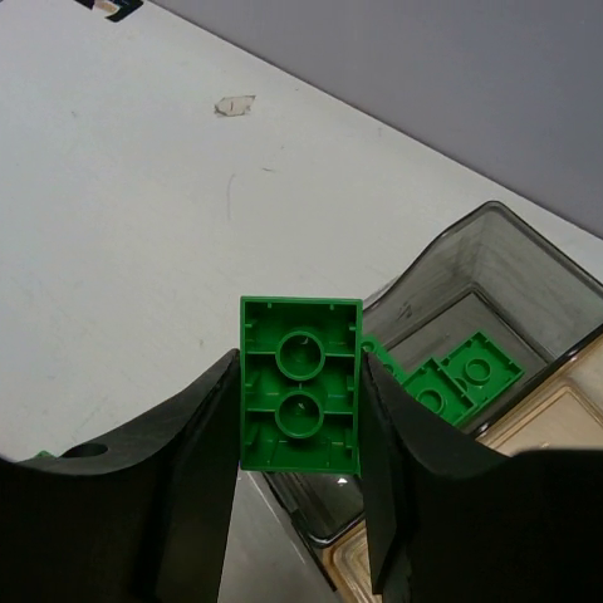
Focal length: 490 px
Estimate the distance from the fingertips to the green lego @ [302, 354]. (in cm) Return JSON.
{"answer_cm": 0.6}
